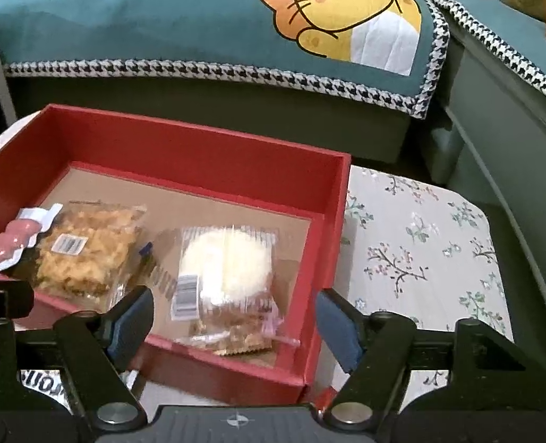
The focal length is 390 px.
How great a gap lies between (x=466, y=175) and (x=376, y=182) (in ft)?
0.816

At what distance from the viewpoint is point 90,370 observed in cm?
6.7

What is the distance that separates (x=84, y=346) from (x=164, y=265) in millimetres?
221

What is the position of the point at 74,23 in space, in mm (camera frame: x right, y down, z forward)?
(-279, -283, 464)

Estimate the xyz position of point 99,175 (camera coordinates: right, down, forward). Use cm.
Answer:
(-16.6, -4.3, 35.4)

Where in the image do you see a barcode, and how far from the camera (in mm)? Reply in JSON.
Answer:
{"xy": [65, 244], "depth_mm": 257}

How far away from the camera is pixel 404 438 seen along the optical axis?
0.167 feet

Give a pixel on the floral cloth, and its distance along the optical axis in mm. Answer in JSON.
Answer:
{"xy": [423, 250], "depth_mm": 329}

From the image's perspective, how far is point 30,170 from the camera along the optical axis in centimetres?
30.9

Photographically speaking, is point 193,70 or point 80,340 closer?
point 80,340

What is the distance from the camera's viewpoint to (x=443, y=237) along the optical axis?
0.342m

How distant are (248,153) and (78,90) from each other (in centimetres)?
39.5

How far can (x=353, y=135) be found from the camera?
2.014ft

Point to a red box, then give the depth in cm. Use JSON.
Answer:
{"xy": [185, 144], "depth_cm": 32.0}

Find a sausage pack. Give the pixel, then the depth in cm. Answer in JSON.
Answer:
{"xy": [13, 242], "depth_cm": 25.7}

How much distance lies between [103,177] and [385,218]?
26.6cm

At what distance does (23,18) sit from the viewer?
455mm

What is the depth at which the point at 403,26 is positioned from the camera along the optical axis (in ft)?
1.520

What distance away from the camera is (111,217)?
0.919 feet

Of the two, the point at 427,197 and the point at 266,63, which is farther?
the point at 266,63

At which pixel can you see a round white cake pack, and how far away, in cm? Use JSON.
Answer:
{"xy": [225, 260], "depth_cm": 23.8}
